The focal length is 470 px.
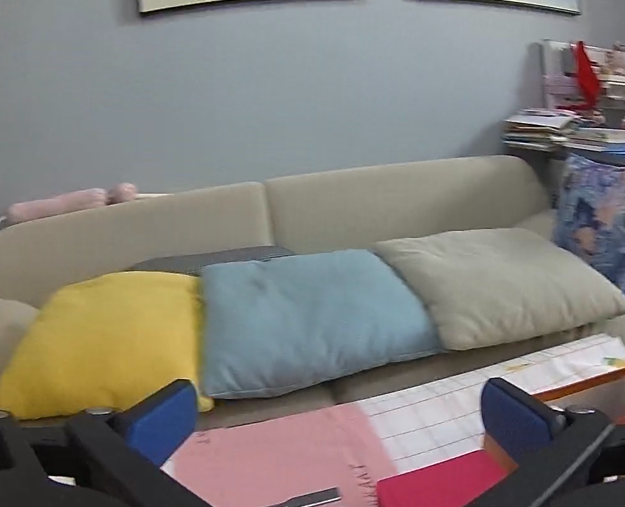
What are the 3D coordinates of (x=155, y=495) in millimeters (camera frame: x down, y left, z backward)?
(38, 26, -65)

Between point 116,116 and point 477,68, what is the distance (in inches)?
52.92

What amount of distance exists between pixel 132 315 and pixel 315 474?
480 millimetres

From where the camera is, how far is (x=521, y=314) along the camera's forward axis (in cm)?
80.3

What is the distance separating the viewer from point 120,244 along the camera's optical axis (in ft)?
4.543

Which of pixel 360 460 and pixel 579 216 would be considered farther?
pixel 579 216

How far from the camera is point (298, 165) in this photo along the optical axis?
1623mm

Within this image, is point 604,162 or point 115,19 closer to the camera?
point 604,162

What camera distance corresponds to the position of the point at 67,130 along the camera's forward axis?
1.442 metres

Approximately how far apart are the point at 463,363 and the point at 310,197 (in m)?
0.807

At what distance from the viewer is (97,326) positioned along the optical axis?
825mm

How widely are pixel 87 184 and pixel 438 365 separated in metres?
1.293

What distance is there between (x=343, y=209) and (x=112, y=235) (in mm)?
734

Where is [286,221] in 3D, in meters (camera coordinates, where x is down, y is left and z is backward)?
(-0.098, 0.081, -1.453)

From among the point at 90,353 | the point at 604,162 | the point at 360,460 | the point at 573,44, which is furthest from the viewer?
the point at 573,44

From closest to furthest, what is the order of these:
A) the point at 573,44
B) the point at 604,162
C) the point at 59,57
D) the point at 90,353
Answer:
the point at 90,353 → the point at 604,162 → the point at 59,57 → the point at 573,44

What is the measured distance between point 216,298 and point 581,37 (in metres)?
1.913

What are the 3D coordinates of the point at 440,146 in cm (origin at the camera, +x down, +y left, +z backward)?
(-40.6, -47.8, -170.9)

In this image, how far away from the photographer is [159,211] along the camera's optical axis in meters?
1.430

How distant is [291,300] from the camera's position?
2.888 feet

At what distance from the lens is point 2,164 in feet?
4.638

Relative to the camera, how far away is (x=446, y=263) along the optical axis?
3.167ft

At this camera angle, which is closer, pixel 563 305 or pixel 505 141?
pixel 563 305
